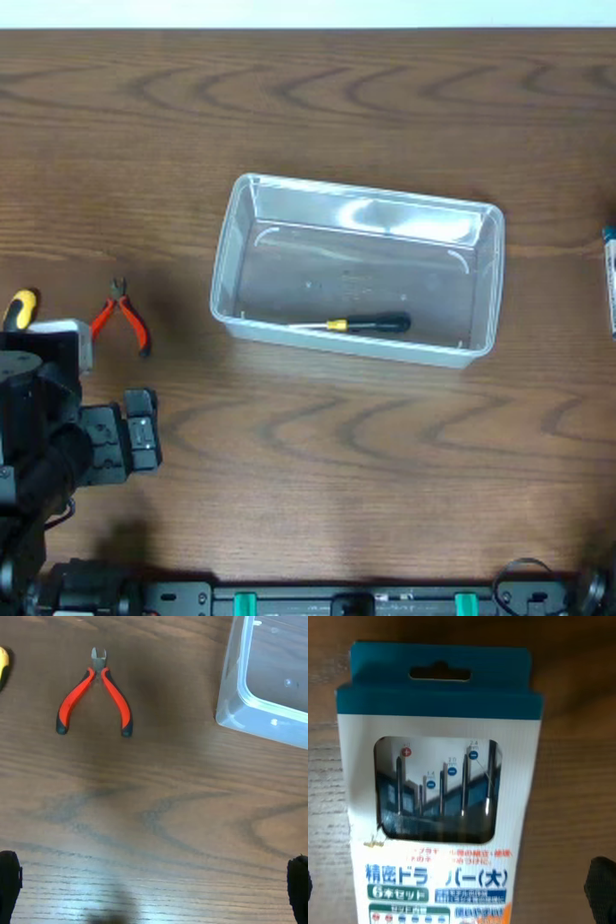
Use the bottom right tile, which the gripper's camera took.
the blue-and-white box at (440, 795) lateral offset from jaws (meters; use signs: + is right) ... -0.002
fingertips to the blue-and-white box at (440, 795) along approach axis (meters) ... 0.037
wrist-cam vertical offset from the tool axis to the blue-and-white box at (440, 795) (meters; count up as positive) ... 0.012
